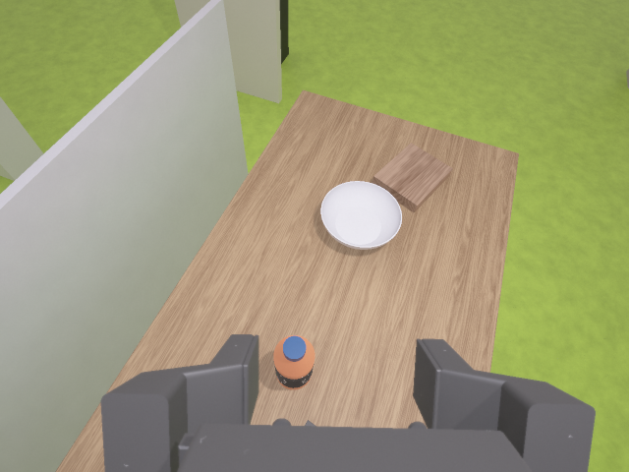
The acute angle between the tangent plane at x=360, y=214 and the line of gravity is 90°.
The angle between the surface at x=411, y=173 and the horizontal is 0°.
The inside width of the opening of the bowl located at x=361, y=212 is 5.8 inches.
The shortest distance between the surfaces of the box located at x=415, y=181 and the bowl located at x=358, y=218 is 1.3 inches.
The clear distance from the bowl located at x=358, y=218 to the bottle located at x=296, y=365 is 7.7 inches.
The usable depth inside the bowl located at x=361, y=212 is 1.6 inches.
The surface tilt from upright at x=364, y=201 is 47°.
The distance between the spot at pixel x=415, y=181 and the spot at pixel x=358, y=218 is 5.8 inches.
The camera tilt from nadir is 32°.
